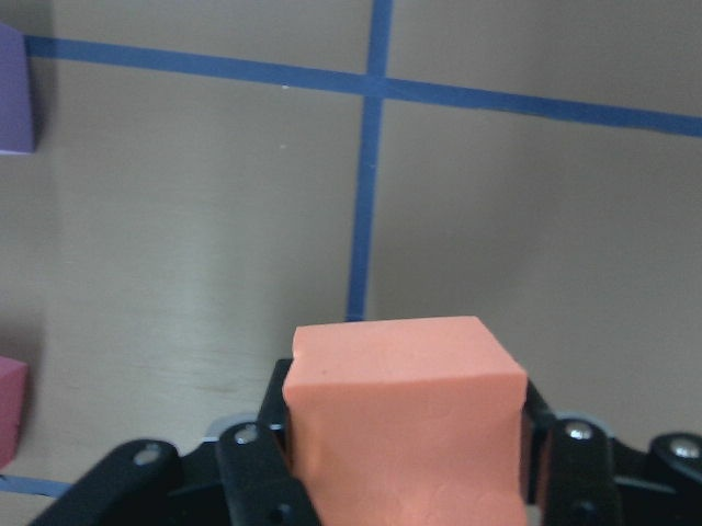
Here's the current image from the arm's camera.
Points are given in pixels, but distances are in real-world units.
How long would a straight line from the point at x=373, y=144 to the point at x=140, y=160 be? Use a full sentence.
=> Measured in 3D, the distance from the point at x=373, y=144 to the point at x=140, y=160 is 0.120 meters.
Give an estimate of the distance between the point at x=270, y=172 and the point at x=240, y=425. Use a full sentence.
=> The point at x=240, y=425 lies at a distance from the point at x=270, y=172 of about 0.173 meters.
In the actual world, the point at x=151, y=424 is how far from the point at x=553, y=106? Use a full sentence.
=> The vector from the point at x=151, y=424 to the point at x=553, y=106 has a length of 0.274 meters.
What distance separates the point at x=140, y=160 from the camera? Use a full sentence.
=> In this image, the depth of the point at x=140, y=160 is roughly 0.265 meters.
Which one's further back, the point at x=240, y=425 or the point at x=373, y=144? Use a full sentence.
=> Between the point at x=240, y=425 and the point at x=373, y=144, the greater distance from the camera belongs to the point at x=373, y=144.
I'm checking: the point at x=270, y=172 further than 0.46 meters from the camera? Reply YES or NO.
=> NO
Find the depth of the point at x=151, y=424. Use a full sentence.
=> Relative to the camera, the point at x=151, y=424 sits at a depth of 0.286 meters.
